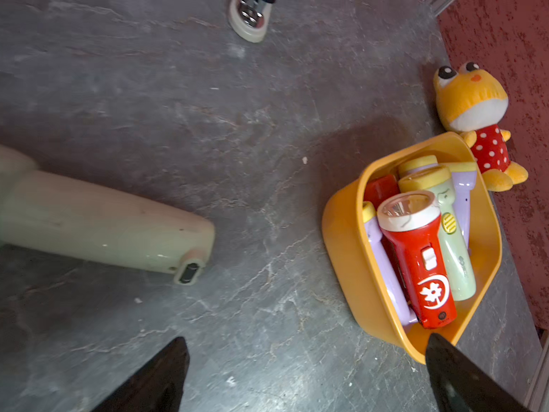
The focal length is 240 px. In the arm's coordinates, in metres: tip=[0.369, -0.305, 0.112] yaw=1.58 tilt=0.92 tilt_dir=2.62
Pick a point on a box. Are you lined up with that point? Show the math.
Box: at (341, 237)
Going straight down, the gripper lands at: (232, 320)
Offset right in the picture ≈ 0.075 m
Offset up in the picture ≈ 0.058 m
Picture right, in the arm's axes = (cos(yaw), sin(yaw)) = (cos(1.58), sin(1.58)) = (-0.009, 1.000)
Picture up, in the arm's axes = (-sin(yaw), cos(yaw)) = (-1.000, -0.009)
Move = offset right * picture right + offset up * picture up = 0.075 * (-0.009, 1.000) + 0.058 * (-1.000, -0.009) = (-0.059, 0.074) m
Target = tip + move = (0.369, -0.305) + (-0.059, 0.074) = (0.310, -0.231) m
Distance to move = sqrt((-0.059)^2 + 0.074^2) = 0.095 m
Lined up (within 0.02 m)? 0.095 >= 0.02, so no
